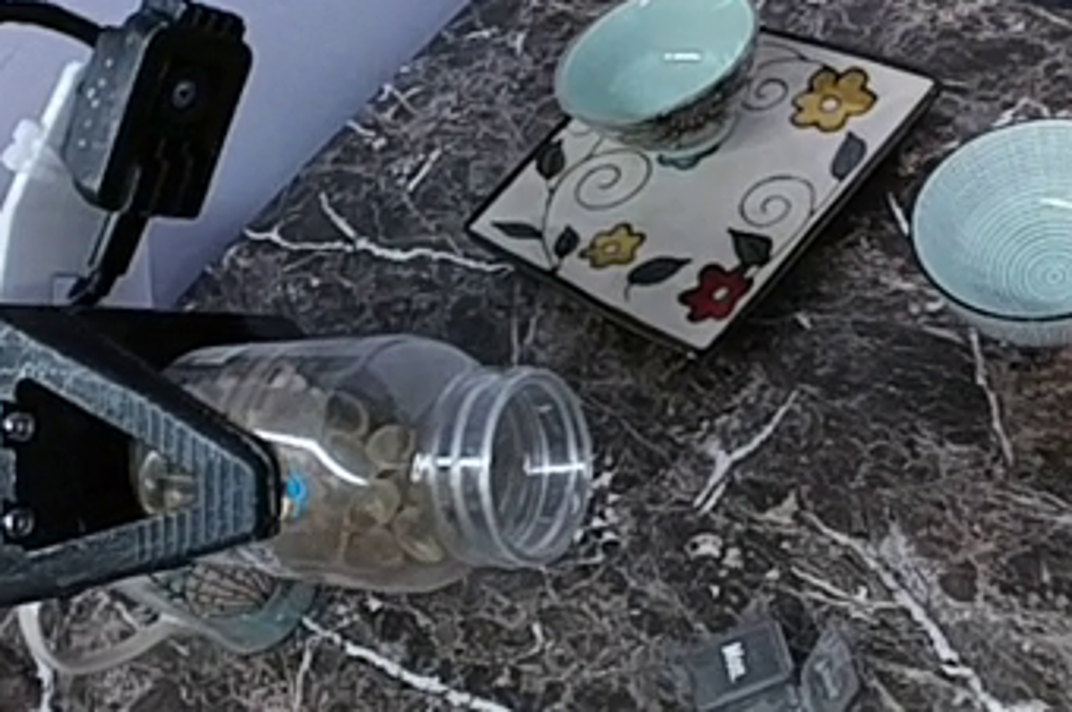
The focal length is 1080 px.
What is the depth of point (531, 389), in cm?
19.3
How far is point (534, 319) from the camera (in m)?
0.590
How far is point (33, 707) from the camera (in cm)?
57.8
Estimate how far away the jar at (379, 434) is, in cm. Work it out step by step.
Real size ~ 4.8 cm
Edge pixels: (379, 338), (379, 590)
Apparent size = 590 - 338 = 252 px
Depth = focal length * real size / apparent size = 1080 * 4.8 / 252 = 20.6 cm
